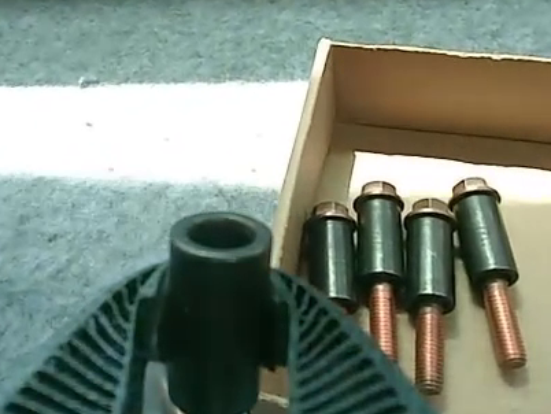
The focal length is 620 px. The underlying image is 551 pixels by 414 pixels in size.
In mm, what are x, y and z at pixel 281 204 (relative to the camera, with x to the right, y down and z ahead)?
(2, -1, 214)

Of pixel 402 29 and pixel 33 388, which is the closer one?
pixel 33 388

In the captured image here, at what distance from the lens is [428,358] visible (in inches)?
8.77

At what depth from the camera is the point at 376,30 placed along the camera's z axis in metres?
0.35

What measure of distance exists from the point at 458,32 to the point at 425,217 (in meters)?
0.14

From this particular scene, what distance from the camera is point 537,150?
0.942 feet

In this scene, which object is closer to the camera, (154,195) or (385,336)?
(385,336)

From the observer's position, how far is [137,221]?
277mm

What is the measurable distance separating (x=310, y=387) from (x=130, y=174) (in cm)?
21.6

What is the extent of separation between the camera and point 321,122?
26.4 cm

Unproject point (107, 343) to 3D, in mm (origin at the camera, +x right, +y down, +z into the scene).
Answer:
(-27, 22, 101)

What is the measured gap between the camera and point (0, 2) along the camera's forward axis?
0.38m

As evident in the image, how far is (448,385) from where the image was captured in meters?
0.23

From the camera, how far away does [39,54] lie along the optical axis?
349 millimetres

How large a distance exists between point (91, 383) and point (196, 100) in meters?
0.24

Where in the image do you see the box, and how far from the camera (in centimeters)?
(306, 152), 23.5 centimeters

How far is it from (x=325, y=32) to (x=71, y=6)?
0.16 m

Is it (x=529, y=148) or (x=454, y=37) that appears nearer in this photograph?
(x=529, y=148)

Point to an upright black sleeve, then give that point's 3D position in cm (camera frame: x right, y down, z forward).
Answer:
(217,336), at (-1.1, 2.4, 11.4)
